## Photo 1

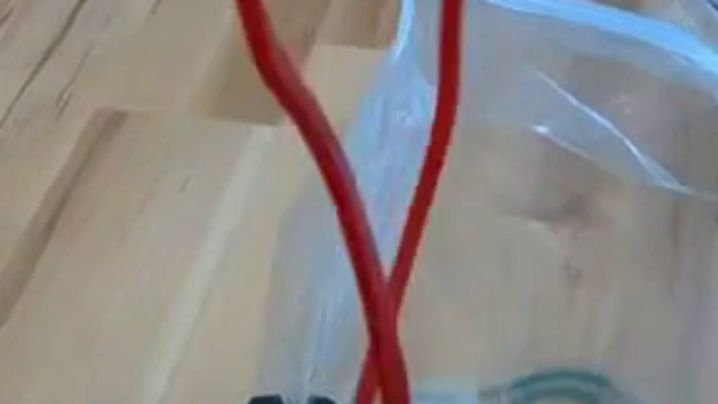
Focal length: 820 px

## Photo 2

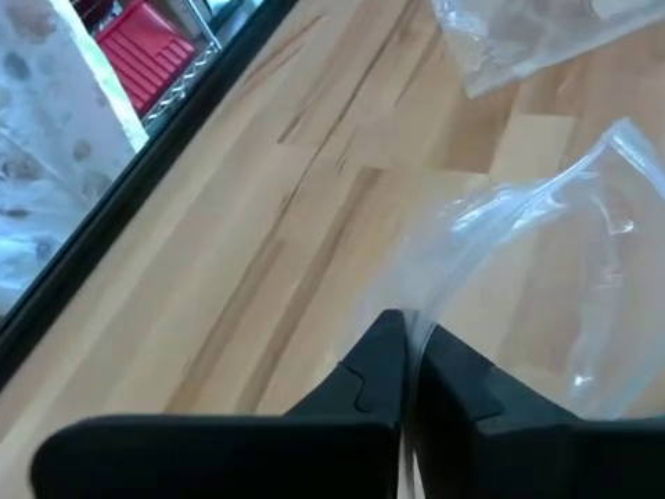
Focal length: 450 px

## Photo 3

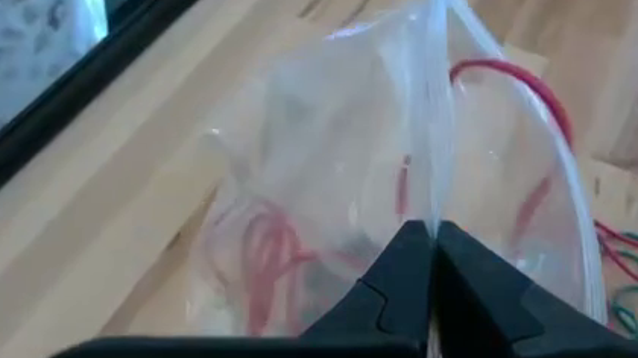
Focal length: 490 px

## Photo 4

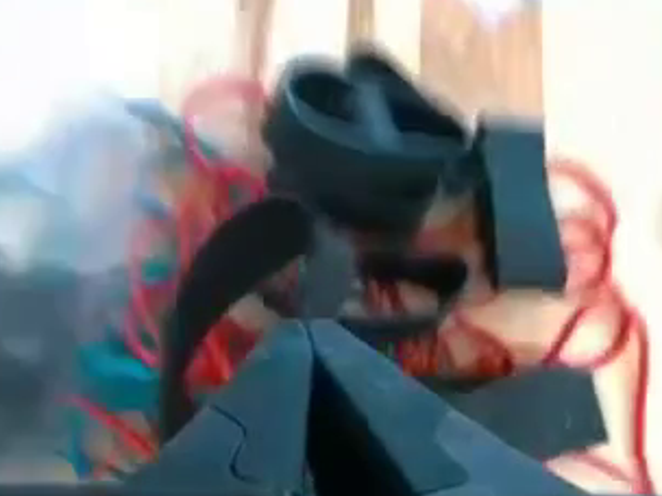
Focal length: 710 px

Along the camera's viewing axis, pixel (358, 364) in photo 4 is 9 cm out.
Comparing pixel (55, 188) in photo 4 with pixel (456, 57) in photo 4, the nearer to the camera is pixel (55, 188) in photo 4.
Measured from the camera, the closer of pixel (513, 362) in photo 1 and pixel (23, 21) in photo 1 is pixel (513, 362) in photo 1.
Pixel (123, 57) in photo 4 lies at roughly 23 cm from the camera.
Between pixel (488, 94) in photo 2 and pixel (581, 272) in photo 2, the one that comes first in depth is pixel (581, 272) in photo 2.
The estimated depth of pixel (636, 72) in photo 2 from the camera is 27 cm.
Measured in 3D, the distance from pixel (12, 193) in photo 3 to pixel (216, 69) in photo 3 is 17 cm.
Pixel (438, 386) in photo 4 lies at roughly 20 cm from the camera.
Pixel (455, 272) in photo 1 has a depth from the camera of 30 cm.
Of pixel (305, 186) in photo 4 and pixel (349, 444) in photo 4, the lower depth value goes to pixel (349, 444) in photo 4.
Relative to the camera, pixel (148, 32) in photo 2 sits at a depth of 152 cm.
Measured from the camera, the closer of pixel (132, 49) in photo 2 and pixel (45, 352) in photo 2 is pixel (45, 352) in photo 2.
